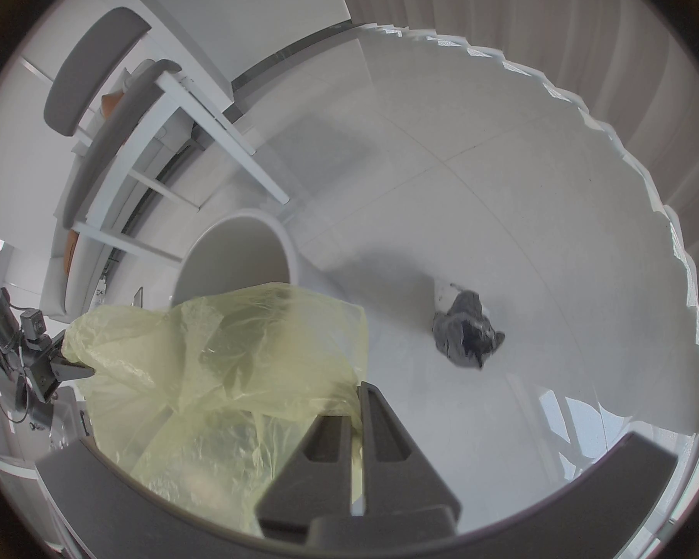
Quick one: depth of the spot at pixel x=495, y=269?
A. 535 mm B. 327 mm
B
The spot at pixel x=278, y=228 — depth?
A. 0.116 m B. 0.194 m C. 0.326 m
B
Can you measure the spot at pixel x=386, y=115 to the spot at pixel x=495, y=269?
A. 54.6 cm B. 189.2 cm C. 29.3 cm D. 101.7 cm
A
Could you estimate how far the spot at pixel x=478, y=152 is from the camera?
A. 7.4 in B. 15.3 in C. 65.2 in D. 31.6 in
B
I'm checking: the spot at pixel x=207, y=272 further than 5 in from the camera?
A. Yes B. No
A
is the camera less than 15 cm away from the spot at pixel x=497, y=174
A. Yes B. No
B
